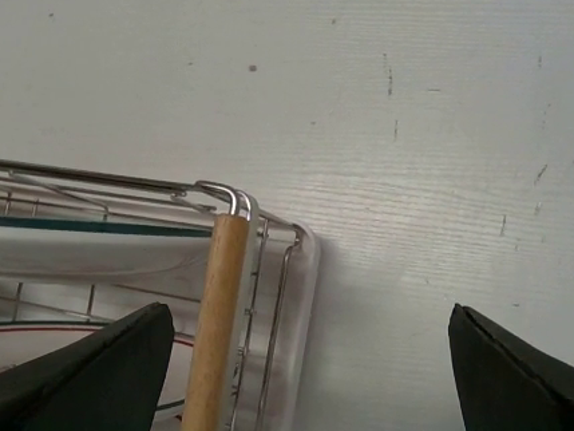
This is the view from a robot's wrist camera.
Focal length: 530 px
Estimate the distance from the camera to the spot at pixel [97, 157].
around 46.4 cm
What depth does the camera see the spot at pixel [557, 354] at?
around 32.6 cm
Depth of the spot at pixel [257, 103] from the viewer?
around 42.5 cm
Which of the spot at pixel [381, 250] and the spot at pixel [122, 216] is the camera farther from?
the spot at pixel [122, 216]
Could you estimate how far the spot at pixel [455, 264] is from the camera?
around 35.7 cm
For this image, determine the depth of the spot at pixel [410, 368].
around 35.5 cm
